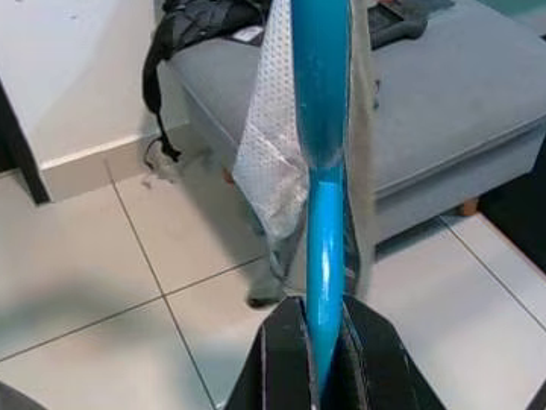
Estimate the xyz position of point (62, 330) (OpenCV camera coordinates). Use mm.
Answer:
(-368, 218, 1049)

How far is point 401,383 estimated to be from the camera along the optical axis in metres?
0.080

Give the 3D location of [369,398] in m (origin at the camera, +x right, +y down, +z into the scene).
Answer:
(0.012, 0.024, 0.076)

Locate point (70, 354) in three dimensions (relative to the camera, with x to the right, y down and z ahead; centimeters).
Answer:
(-34.4, 25.3, 101.6)

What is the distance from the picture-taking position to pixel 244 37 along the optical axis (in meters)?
1.013

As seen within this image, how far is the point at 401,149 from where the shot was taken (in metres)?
0.838

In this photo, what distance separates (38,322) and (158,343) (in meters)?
0.224

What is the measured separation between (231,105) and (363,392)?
0.859 metres

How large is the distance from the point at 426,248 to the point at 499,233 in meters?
0.146

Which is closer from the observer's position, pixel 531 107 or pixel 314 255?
pixel 314 255

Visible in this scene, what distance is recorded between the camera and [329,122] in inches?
3.85

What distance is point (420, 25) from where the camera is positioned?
974 millimetres

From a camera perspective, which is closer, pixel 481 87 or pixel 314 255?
pixel 314 255

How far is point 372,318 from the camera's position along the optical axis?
9.5cm

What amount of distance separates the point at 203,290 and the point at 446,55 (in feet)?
1.890

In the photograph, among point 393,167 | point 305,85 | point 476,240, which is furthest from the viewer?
point 476,240

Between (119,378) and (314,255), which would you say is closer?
(314,255)

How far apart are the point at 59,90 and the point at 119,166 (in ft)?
0.694

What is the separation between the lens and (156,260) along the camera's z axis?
1.151 meters

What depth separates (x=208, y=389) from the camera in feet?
3.153

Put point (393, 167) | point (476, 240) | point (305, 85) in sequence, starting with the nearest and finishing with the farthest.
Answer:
point (305, 85), point (393, 167), point (476, 240)

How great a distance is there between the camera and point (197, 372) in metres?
0.984

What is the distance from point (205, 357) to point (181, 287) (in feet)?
0.513
